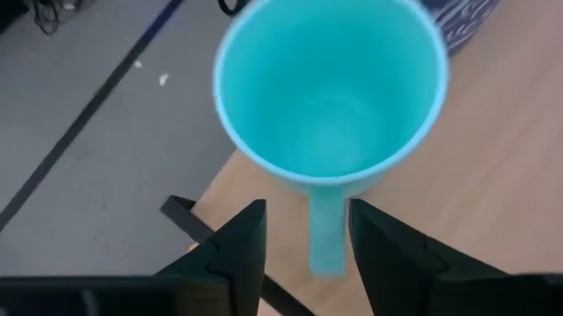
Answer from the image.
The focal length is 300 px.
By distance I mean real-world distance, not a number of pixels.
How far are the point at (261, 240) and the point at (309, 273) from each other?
10.4 cm
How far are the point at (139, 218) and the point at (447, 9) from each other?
131.1 cm
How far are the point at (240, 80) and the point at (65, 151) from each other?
158.6 cm
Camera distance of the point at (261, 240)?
8.8 cm
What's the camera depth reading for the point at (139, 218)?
123.1 cm
